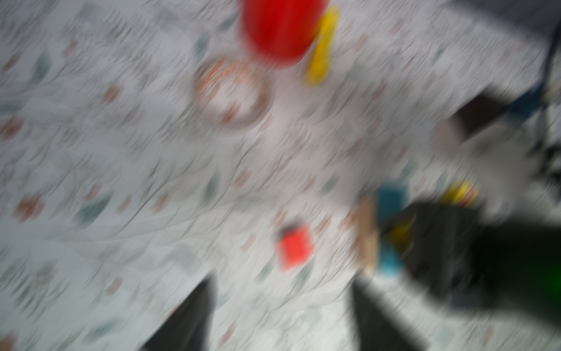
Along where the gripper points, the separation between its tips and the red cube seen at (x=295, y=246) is 4.0 in.
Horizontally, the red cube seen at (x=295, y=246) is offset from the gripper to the right.
